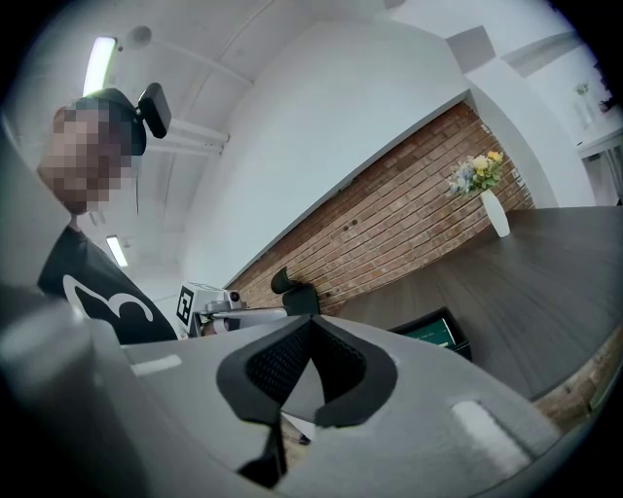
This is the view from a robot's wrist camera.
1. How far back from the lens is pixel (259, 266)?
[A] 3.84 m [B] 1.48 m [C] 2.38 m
B
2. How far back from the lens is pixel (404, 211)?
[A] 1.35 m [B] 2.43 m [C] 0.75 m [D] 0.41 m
C
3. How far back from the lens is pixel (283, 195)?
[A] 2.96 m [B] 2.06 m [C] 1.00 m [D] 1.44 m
C
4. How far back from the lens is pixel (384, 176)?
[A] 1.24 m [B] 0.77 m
B
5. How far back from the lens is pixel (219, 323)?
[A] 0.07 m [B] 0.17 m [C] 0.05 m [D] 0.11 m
B
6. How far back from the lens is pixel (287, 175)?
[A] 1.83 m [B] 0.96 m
B
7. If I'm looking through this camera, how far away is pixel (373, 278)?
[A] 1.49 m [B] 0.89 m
B
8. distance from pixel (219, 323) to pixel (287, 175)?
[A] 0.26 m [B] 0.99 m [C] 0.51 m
B
